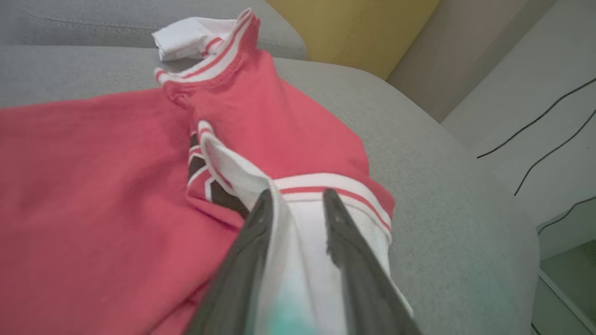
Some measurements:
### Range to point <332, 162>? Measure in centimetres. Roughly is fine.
The depth of point <332, 162> is 13 centimeters.

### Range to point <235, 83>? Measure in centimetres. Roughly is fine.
Point <235, 83> lies at roughly 19 centimeters from the camera.

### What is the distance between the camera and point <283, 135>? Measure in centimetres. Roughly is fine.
The depth of point <283, 135> is 15 centimeters.

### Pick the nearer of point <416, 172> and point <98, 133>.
Looking at point <416, 172> and point <98, 133>, the camera sits closer to point <98, 133>.

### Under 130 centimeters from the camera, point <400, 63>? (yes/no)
Yes.

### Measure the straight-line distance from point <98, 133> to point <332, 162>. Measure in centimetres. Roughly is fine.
Point <98, 133> and point <332, 162> are 14 centimeters apart.

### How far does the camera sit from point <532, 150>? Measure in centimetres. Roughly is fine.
From the lens, point <532, 150> is about 72 centimeters away.

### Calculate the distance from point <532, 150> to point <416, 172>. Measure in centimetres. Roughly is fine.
Measured point to point, point <532, 150> and point <416, 172> are 76 centimeters apart.

